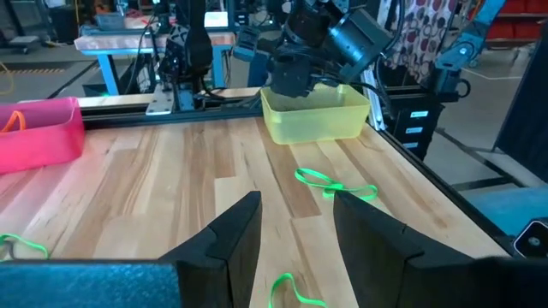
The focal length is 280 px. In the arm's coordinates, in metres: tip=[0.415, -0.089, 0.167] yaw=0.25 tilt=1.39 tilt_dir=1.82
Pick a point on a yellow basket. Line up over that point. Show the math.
Yellow basket: pixel (322, 116)
Going straight down, the gripper lands: below the image
Offset right in the image ~ 0.068 m
Offset up in the image ~ 0.362 m
Image right, in the arm's axes = (cos(yaw), sin(yaw)) = (cos(0.25), sin(0.25)) = (0.969, 0.247)
Image up, in the arm's axes = (-sin(yaw), cos(yaw)) = (-0.247, 0.969)
Move = offset right * image right + offset up * image up = 0.068 * (0.969, 0.247) + 0.362 * (-0.247, 0.969) = (-0.024, 0.368) m
New position = tip + move = (0.415, -0.089) + (-0.024, 0.368) = (0.391, 0.279) m
Distance to move = sqrt((-0.024)**2 + 0.368**2) = 0.369 m
Lined up before the move (within 0.02 m)? 0.369 >= 0.02, so no
